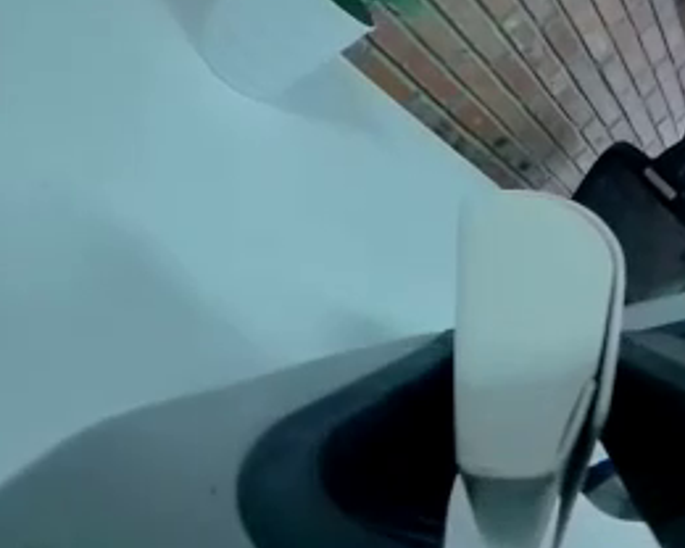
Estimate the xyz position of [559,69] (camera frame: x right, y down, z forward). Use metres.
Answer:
(0.408, -0.397, 0.635)

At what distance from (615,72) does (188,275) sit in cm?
87.5

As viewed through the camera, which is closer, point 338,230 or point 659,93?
point 338,230

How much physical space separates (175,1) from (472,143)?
645mm

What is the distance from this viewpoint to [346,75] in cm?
46.7

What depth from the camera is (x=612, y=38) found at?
569 millimetres

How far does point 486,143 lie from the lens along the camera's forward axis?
0.781 m

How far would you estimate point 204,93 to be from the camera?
267 millimetres

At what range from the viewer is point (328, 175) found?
325mm

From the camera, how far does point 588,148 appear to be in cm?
81.3

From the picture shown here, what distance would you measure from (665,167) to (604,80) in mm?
290

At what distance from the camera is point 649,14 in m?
0.516

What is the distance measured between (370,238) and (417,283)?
5.2cm

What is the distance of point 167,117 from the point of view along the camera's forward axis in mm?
235

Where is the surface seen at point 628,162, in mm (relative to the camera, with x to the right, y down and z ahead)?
(540, -193, 616)

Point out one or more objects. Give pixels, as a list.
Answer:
- case (538, 349)

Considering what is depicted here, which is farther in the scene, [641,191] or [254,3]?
[641,191]

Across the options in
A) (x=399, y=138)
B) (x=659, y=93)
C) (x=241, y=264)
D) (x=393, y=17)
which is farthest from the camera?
(x=659, y=93)
